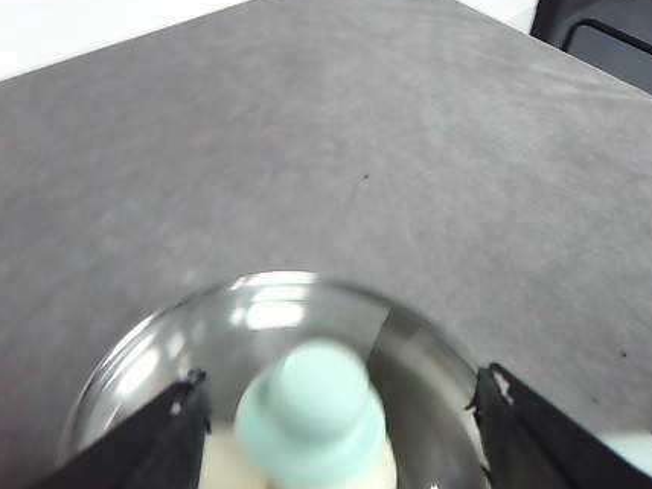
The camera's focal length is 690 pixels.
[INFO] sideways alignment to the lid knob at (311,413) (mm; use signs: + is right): -11
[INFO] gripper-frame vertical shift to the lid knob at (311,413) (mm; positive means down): 56
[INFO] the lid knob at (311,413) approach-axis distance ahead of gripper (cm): 7.1
